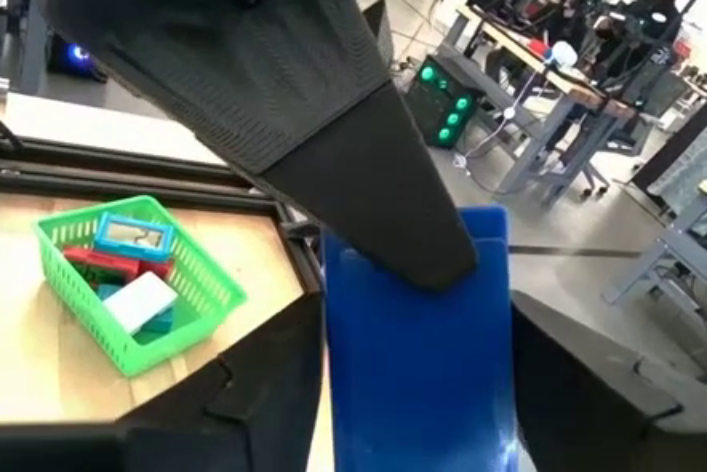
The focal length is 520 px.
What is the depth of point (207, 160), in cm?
68.7
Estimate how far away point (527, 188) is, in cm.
379.1
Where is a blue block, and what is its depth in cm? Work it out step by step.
Location: (419, 341)
Opposite edges: (332, 368), (511, 360)
Apparent size = √((511 − 332)² + (368 − 360)²) = 179 px
Actual size ≈ 3.3 cm
Distance from the camera = focal length × actual size / apparent size = 520 × 3.3 / 179 = 9.6 cm
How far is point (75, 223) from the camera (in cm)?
44.6
